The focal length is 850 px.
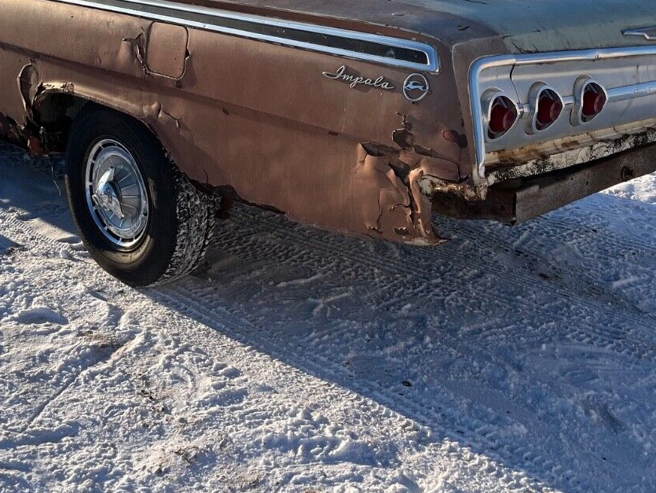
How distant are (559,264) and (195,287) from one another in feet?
5.50

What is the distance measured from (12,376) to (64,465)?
551 mm

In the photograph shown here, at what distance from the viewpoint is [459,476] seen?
8.79ft

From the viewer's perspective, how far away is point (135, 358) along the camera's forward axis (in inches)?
124

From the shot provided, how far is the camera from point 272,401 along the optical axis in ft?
9.69

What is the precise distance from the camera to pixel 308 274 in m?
3.81

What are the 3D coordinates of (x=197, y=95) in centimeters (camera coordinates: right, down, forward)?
(-46, -53, 295)

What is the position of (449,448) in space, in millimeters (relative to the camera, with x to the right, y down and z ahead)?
(379, 629, 2794)

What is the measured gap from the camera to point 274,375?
3.09 m

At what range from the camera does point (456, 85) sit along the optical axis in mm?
2350

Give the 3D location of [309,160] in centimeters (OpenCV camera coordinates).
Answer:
(-6, -27, 272)

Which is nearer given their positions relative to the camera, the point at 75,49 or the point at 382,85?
the point at 382,85

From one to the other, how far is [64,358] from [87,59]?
1.16 metres

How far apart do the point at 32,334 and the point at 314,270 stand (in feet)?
4.07

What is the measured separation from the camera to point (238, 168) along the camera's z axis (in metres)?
2.94

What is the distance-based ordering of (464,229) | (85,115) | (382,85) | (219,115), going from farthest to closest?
1. (464,229)
2. (85,115)
3. (219,115)
4. (382,85)

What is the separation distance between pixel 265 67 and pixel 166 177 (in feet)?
2.49

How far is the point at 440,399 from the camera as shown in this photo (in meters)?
3.03

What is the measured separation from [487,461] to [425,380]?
1.44 feet

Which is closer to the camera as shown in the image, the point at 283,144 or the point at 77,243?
the point at 283,144

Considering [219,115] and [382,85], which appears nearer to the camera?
[382,85]

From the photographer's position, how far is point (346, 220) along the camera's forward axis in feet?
8.92

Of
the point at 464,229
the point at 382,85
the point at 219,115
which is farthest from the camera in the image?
the point at 464,229
